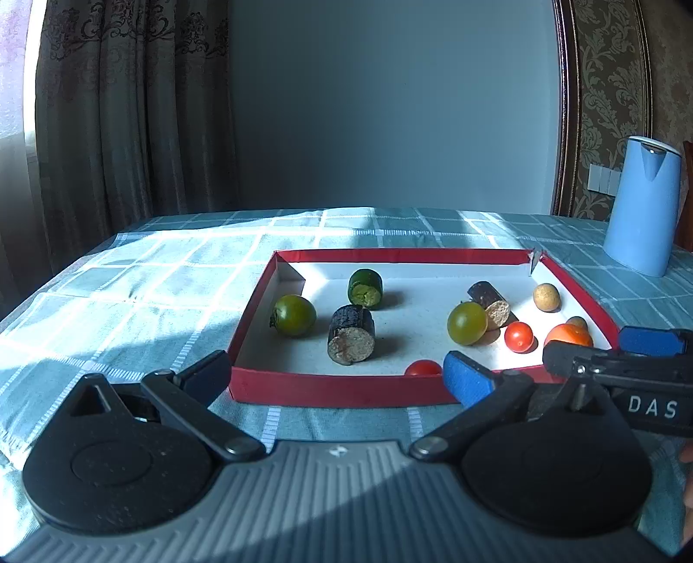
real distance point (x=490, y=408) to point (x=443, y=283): 0.29 m.
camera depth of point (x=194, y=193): 1.11 m.
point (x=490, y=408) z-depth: 0.07 m.
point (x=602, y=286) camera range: 0.33 m.
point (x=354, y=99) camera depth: 1.04 m.
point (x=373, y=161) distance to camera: 1.12 m.
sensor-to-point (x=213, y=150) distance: 1.16 m.
